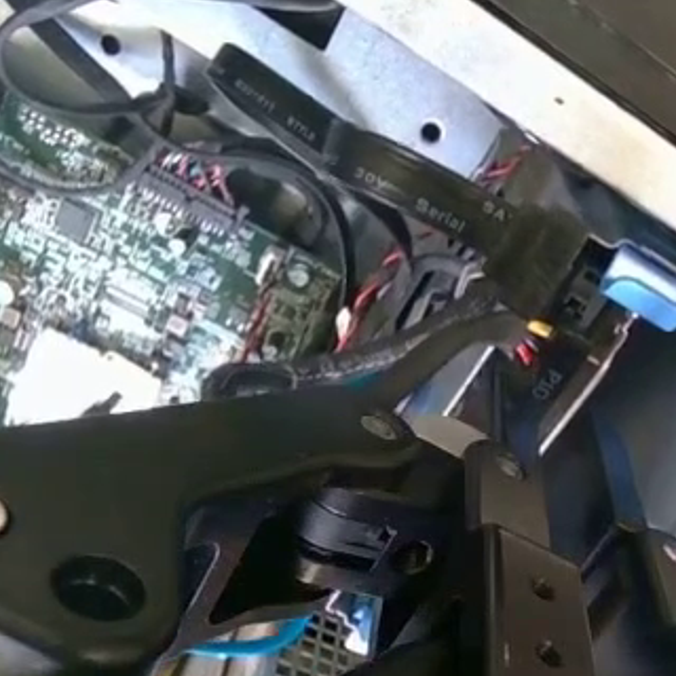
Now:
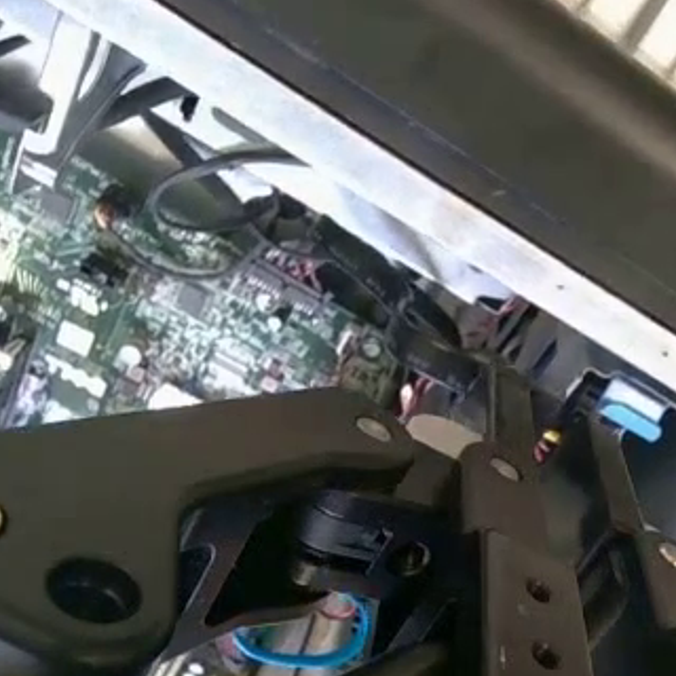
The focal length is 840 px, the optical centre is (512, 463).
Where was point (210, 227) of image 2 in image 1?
[84, 120]
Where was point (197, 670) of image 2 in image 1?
hidden
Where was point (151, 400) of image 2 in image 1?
[30, 350]
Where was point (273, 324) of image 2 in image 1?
[176, 249]
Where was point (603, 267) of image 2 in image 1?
[617, 69]
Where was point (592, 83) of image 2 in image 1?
out of view
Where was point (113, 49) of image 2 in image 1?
out of view
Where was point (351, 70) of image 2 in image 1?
out of view
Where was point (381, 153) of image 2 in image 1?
out of view
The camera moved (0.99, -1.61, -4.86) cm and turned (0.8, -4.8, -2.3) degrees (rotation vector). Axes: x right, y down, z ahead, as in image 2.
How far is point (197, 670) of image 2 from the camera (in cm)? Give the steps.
In image 1: hidden, so can't triangulate
Depth by eye ≈ 45.5 cm
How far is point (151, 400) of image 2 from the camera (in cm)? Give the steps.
In image 1: (30, 350)
Lens distortion: small
With the camera's turn undone = (30, 350) rotated by (-0.8, 4.8, 2.3) degrees = (125, 349)
Parallax in y = 349 - 400 = -51 px
Pixels from centre = 349 - 463 = -114 px
Depth = (focal length × move down - pixels from centre × move ahead) / parallax = (840 × (-1.61) - (-114) × (-4.86)) / (-51) = (-1352.4 - 554.04) / (-51) = -1906.44 / (-51) = 37.4 cm
